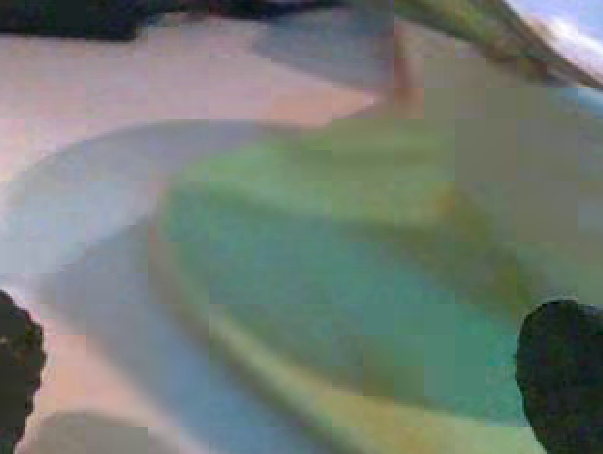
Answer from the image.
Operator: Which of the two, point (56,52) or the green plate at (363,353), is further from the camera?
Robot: Point (56,52).
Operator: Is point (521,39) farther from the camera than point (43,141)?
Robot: Nope.
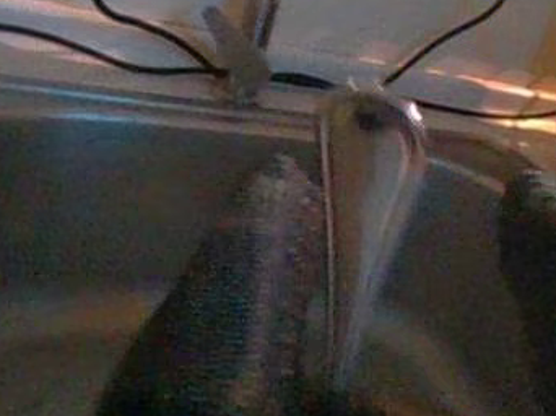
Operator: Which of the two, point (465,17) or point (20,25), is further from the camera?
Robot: Point (465,17).
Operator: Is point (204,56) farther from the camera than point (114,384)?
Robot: Yep.
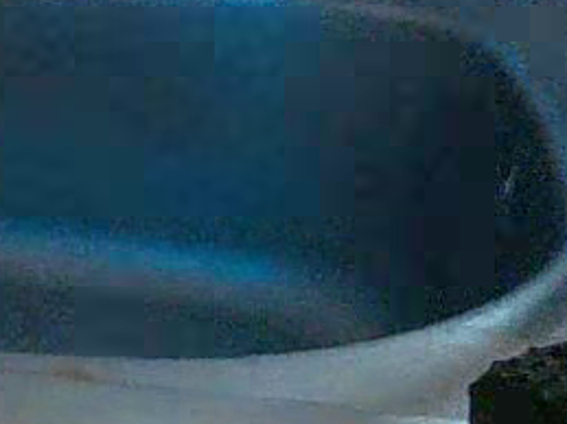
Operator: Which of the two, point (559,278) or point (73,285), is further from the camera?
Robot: Point (73,285).
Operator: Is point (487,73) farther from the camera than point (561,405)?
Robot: Yep.
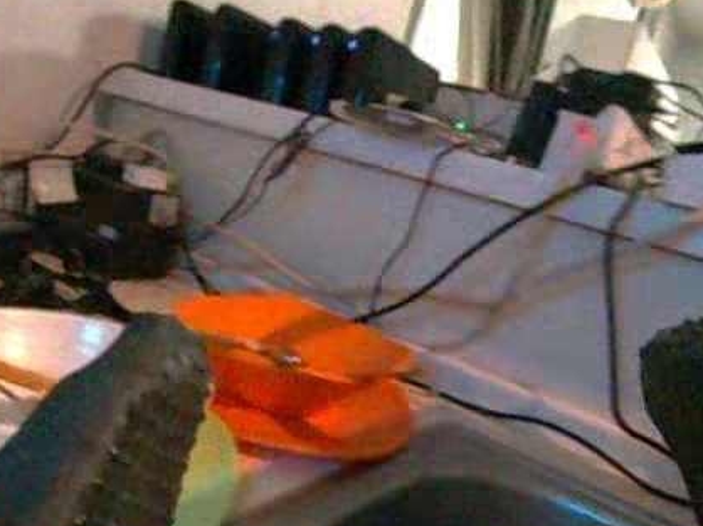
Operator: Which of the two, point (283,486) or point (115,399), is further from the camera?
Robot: Point (283,486).
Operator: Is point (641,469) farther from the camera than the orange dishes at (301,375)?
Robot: Yep.
